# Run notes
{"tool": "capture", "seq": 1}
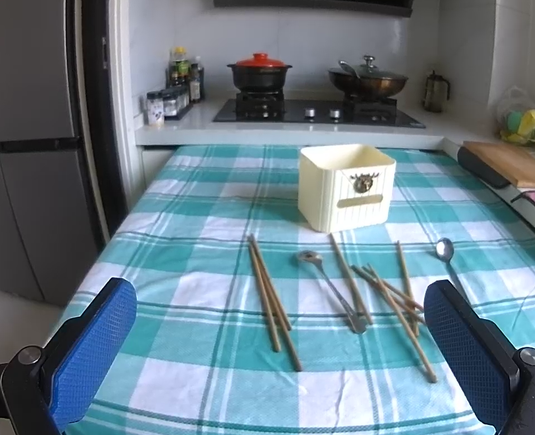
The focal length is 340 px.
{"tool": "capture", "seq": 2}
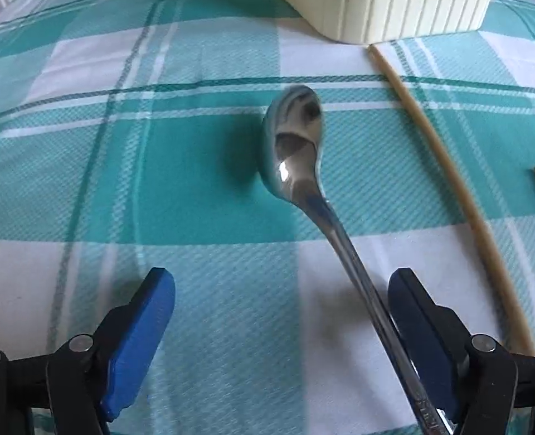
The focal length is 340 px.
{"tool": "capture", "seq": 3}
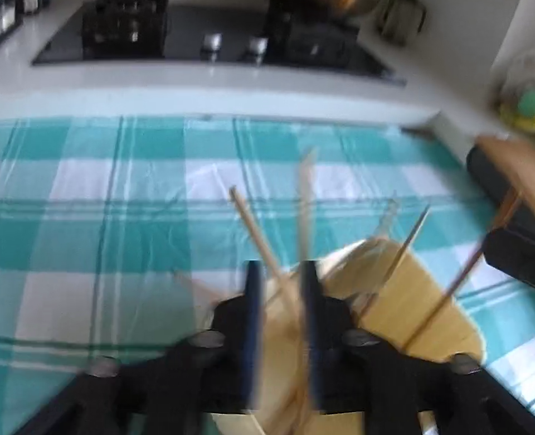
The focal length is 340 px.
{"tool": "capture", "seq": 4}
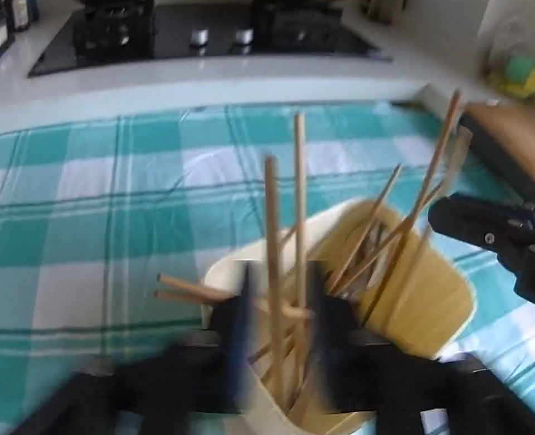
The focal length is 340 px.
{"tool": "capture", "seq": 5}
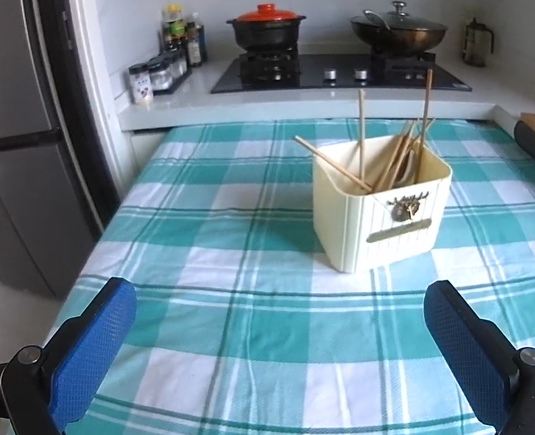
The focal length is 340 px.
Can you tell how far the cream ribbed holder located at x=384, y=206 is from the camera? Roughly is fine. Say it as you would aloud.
Thirty-eight centimetres.
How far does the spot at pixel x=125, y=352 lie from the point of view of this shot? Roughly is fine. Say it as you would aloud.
Thirty-seven centimetres.
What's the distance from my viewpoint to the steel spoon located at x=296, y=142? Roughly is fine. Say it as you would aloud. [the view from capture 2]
Thirteen centimetres.
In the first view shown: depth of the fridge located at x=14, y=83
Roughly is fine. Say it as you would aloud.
Ninety centimetres.
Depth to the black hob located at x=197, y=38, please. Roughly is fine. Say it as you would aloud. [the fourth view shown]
Fifty-seven centimetres.
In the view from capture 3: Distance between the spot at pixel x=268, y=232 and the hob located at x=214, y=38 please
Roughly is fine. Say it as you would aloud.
Thirty-nine centimetres.
